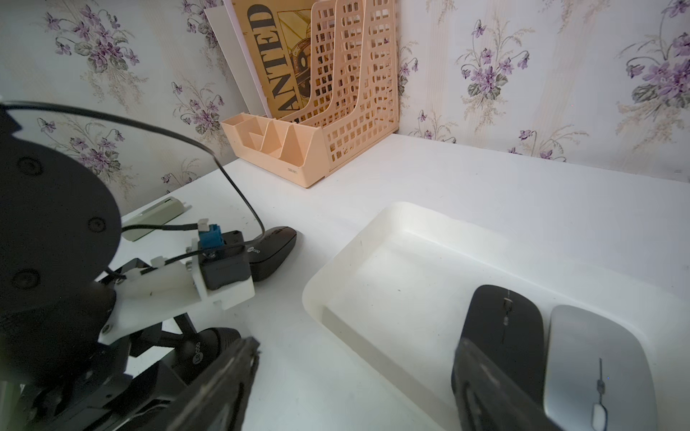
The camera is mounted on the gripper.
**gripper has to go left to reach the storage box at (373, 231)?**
no

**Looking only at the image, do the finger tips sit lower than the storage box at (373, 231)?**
yes

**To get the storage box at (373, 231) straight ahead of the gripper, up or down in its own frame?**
down

